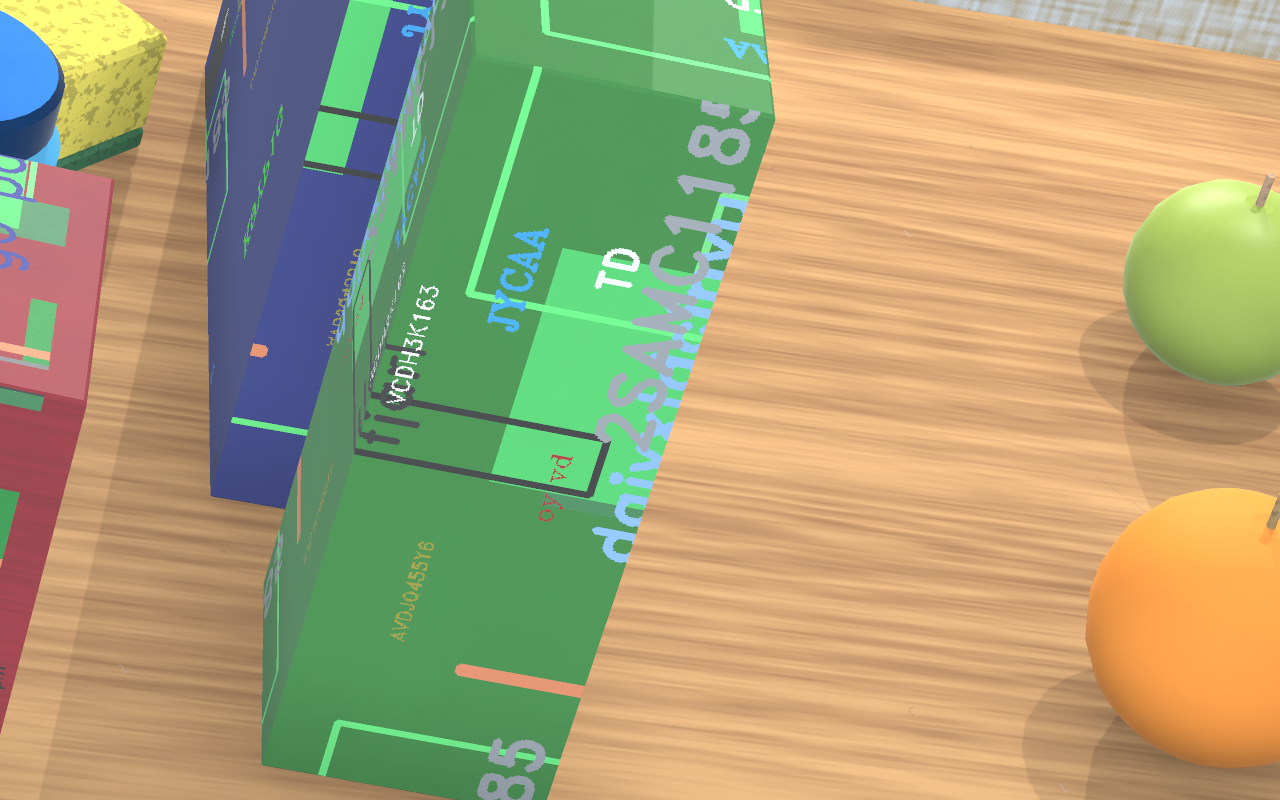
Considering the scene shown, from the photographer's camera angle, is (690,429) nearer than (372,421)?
No

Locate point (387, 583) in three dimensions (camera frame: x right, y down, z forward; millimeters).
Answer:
(-60, 43, 1358)

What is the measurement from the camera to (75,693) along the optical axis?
139.3 centimetres

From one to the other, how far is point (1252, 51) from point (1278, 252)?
58.2 centimetres

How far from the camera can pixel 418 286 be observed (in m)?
1.31

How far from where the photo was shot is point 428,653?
137.1 centimetres

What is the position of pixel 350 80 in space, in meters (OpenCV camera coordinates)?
(-0.071, -0.078, 1.399)

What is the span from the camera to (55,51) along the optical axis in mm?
1550

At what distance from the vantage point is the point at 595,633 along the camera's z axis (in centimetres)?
137.0

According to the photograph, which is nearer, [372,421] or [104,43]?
[372,421]

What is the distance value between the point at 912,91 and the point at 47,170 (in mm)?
512

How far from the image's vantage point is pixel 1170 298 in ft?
5.29

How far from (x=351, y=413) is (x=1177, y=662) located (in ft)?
0.78

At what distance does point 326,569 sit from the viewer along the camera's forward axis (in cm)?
135.5

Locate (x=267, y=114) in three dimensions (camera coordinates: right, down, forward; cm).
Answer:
(-9.7, -7.4, 149.0)

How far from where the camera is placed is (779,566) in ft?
4.97

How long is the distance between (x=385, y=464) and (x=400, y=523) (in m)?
0.02

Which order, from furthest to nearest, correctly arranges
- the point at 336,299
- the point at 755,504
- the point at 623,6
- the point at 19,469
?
the point at 755,504 → the point at 336,299 → the point at 623,6 → the point at 19,469

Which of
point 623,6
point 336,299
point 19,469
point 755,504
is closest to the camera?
point 19,469

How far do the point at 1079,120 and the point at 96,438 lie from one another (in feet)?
1.28

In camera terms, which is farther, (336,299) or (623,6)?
(336,299)

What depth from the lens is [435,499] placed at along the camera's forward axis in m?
1.34

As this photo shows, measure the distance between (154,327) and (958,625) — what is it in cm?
22.8
